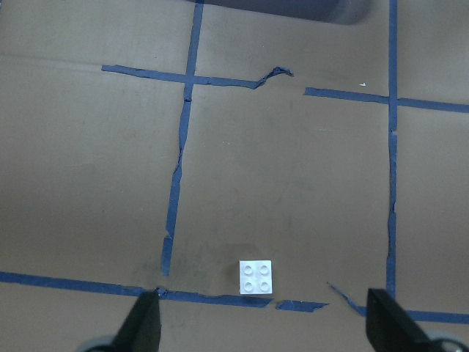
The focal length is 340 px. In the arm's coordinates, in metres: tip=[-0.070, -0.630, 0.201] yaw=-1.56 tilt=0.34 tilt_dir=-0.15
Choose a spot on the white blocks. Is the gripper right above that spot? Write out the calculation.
White blocks: at (257, 276)
Going straight down, the gripper lands at: (239, 276)
Offset right in the picture ≈ 0.018 m
Offset up in the picture ≈ 0.000 m
Picture right, in the arm's axes = (cos(yaw), sin(yaw)) = (cos(-1.56), sin(-1.56)) = (0.011, -1.000)
Picture up, in the arm's axes = (-sin(yaw), cos(yaw)) = (1.000, 0.011)
Move = offset right · picture right + offset up · picture up = 0.018 · (0.011, -1.000) + 0.000 · (1.000, 0.011) = (0.000, -0.018) m
Target = tip + move = (-0.070, -0.630) + (0.000, -0.018) = (-0.070, -0.648) m
Distance to move = √(0.000² + (-0.018)²) = 0.018 m
Lined up (within 0.02 m)? 0.018 < 0.02, so yes
